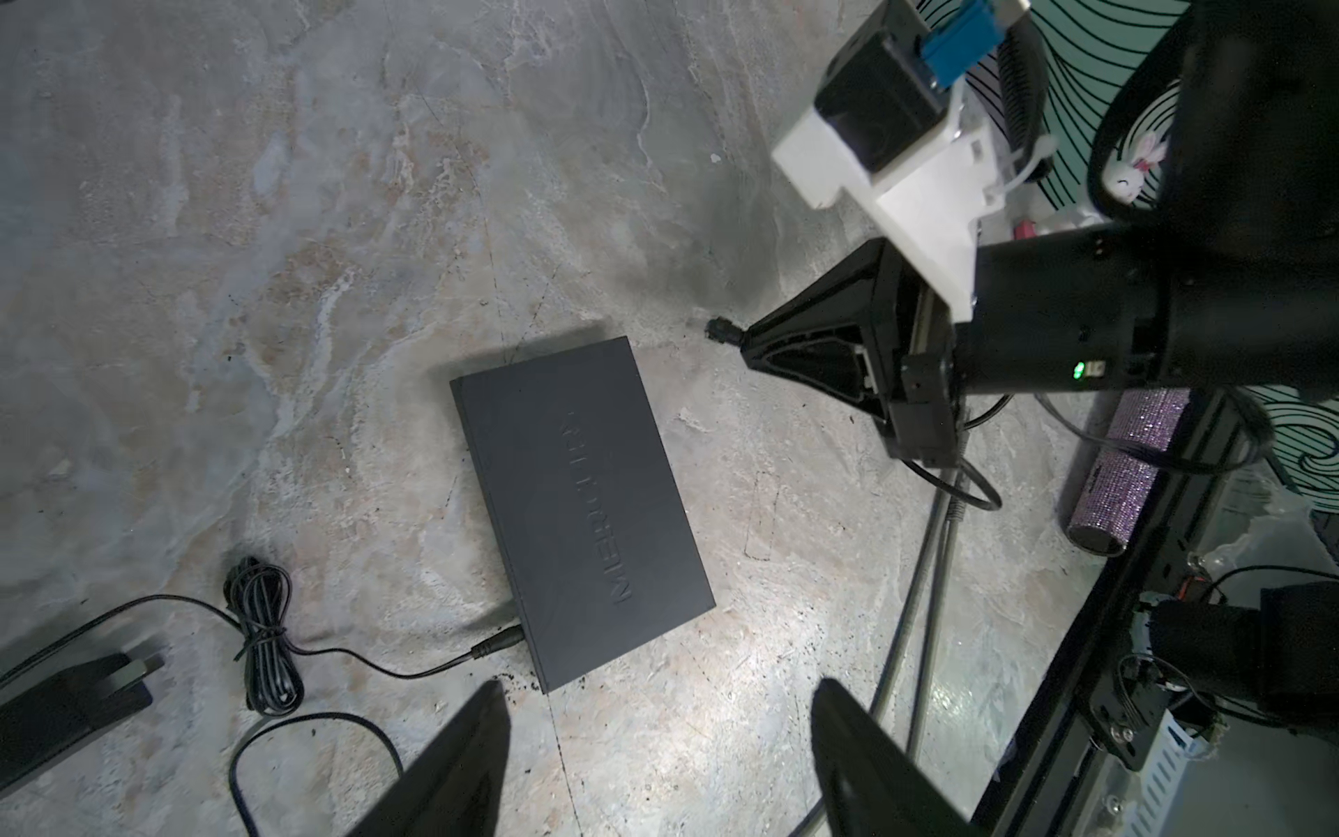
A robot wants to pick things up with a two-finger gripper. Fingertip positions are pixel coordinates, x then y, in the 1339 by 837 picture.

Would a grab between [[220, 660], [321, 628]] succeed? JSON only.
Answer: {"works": true}

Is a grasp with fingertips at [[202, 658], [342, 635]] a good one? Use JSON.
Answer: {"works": true}

